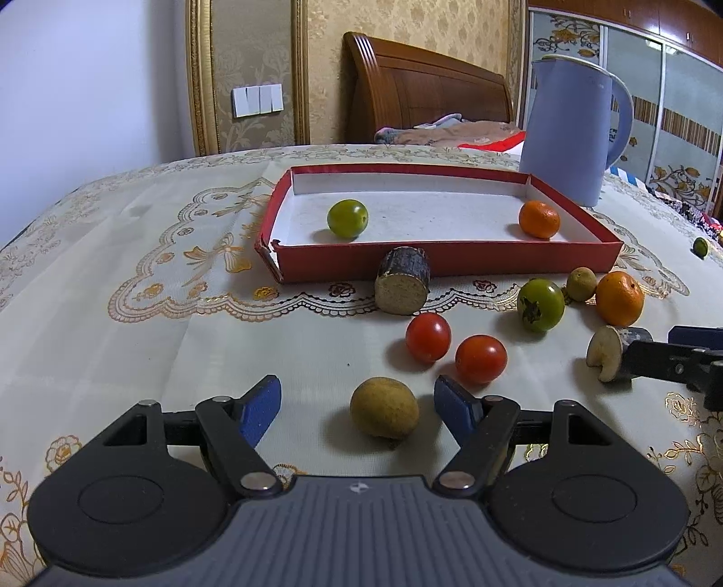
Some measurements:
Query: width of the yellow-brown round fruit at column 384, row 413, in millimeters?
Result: It's about 30 millimeters across.
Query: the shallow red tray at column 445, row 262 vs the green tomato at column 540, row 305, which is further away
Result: The more distant is the shallow red tray.
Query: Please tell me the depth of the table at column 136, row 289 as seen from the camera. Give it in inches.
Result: It's 9.2 inches away.
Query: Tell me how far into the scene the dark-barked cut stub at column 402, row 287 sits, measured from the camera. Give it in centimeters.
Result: Approximately 20.4 centimeters.
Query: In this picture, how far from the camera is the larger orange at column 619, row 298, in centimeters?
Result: Close to 19.3 centimeters.
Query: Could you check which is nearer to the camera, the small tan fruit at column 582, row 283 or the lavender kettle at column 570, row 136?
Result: Closer: the small tan fruit
